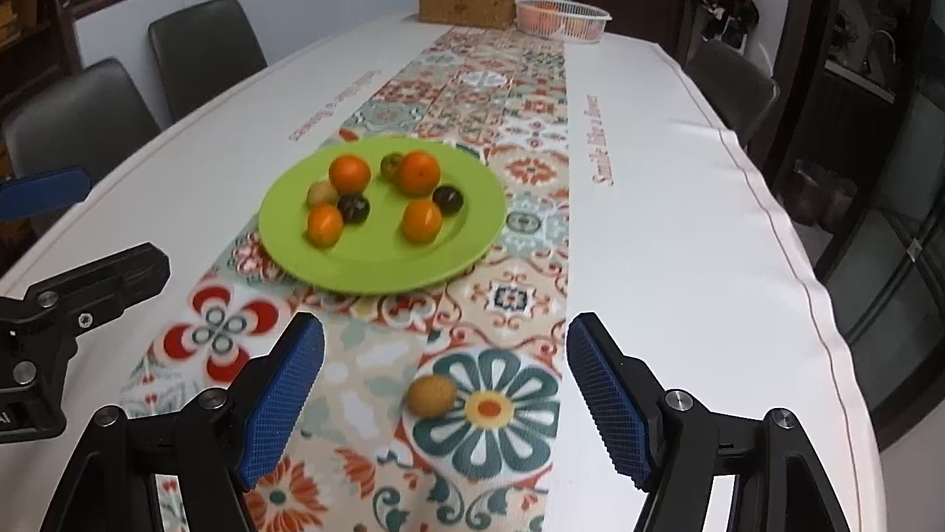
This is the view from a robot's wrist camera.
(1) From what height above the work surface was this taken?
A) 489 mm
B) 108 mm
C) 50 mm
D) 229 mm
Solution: D
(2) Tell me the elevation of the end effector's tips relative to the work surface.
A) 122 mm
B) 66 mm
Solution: A
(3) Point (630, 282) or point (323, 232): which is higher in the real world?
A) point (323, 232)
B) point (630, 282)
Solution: A
